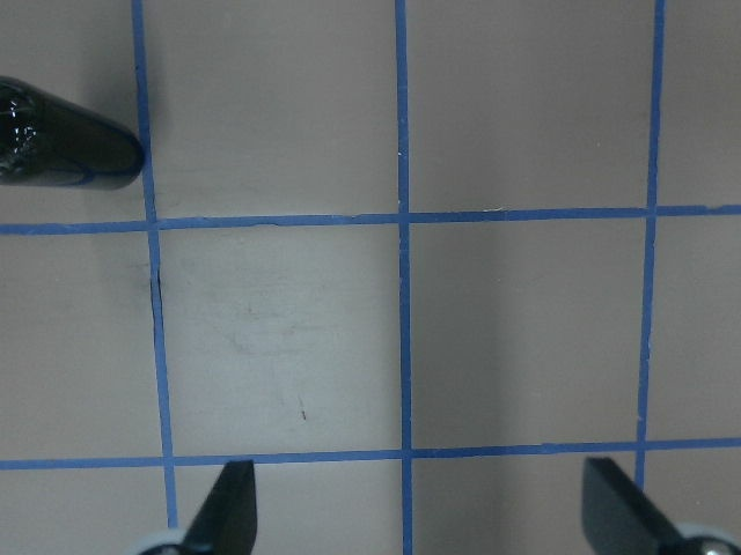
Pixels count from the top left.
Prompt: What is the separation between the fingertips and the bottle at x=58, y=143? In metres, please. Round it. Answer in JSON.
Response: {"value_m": 0.34}

